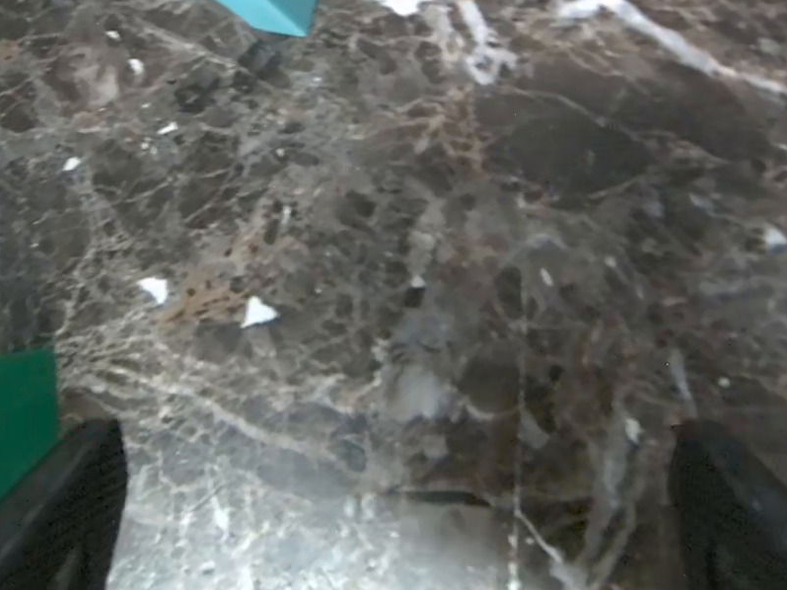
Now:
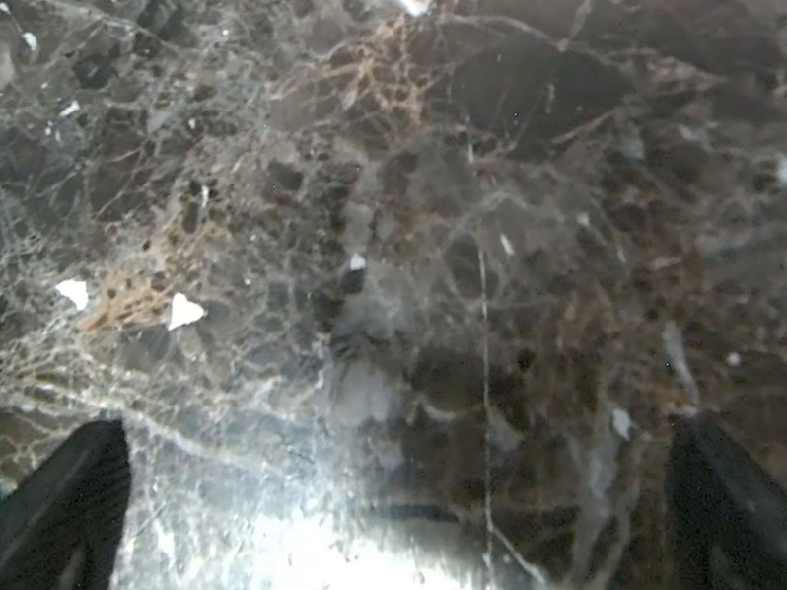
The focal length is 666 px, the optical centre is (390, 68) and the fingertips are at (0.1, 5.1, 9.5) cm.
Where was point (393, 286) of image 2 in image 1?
[447, 304]
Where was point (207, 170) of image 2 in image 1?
[290, 192]
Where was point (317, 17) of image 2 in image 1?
[398, 76]
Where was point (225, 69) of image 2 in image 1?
[314, 110]
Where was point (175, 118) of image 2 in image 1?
[264, 146]
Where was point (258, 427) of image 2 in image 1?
[317, 417]
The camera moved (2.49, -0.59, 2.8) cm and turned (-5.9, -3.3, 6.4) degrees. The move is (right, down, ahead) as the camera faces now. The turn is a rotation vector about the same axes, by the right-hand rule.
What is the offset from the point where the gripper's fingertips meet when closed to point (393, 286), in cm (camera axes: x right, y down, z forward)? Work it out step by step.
In image 1: (447, 304)
Lens distortion: small
With the camera's turn undone = (447, 304) rotated by (5.9, 3.3, -6.4) degrees = (505, 221)
Parallax in x = 505 - 393 = 112 px
Pixels from centre = 505 - 390 = 115 px
Depth = (focal length × move right - pixels from centre × move ahead) / parallax = (666 × 2.49 - 115 × 2.8) / 112 = (1658.34 - 322) / 112 = 1336.34 / 112 = 11.9 cm
Right of the camera ≈ 0.1 cm
Down from the camera ≈ 3.7 cm
Offset = (right, down, depth) - fingertips = (0.1, 3.7, 11.9) - (0.1, 5.1, 9.5) = (0.0, -1.4, 2.4) cm
Would the fingertips close on that exact spot? no
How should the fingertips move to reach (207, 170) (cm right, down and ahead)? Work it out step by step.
In image 1: (290, 192)
Lens distortion: small
With the camera's turn undone = (290, 192) rotated by (5.9, 3.3, -6.4) degrees = (340, 130)
Parallax in x = 340 - 207 = 133 px
Pixels from centre = 340 - 390 = -50 px
Depth = (focal length × move right - pixels from centre × move ahead) / parallax = (666 × 2.49 - (-50) × 2.8) / 133 = (1658.34 - (-140)) / 133 = 1798.34 / 133 = 13.5 cm
Right of the camera ≈ -3.7 cm
Down from the camera ≈ 1.9 cm
Offset = (right, down, depth) - fingertips = (-3.7, 1.9, 13.5) - (0.1, 5.1, 9.5) = (-3.8, -3.2, 4.0) cm
Would the fingertips close on that exact spot? no
